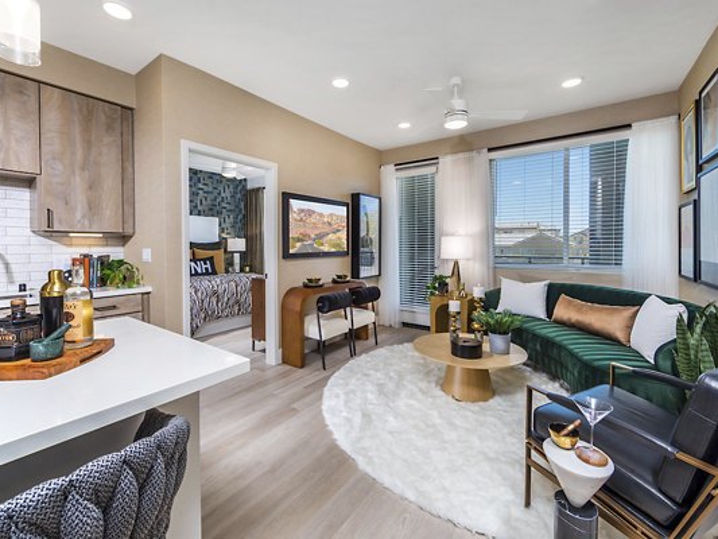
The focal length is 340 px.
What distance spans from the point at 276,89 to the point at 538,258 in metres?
3.62

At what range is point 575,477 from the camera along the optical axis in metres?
1.15

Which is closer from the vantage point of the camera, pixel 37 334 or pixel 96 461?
pixel 96 461

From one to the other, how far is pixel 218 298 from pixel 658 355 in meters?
4.82

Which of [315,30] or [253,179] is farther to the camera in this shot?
[253,179]

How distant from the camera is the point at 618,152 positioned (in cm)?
386

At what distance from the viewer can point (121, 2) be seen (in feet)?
7.18

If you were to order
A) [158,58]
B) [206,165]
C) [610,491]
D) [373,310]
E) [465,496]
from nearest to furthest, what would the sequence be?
[610,491] < [465,496] < [158,58] < [373,310] < [206,165]

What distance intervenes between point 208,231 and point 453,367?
591 cm

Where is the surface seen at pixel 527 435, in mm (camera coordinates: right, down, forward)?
(822, 814, 1709)

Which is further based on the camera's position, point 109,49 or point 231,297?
point 231,297

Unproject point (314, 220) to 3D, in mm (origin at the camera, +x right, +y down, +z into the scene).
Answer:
(-566, -620, 4310)

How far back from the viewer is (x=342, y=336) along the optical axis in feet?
15.9

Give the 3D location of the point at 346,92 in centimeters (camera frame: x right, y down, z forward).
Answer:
(-13, -180, 349)

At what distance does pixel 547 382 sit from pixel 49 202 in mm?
4640

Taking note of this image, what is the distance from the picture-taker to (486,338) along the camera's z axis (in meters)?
3.37

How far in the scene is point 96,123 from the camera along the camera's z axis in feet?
9.75

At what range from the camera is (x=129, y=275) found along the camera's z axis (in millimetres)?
3175

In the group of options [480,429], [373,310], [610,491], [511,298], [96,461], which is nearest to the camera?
[96,461]

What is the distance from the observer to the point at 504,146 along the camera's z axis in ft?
14.7

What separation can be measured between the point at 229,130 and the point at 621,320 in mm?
3965

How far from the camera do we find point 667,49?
9.17 feet

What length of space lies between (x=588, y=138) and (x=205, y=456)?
4.77m
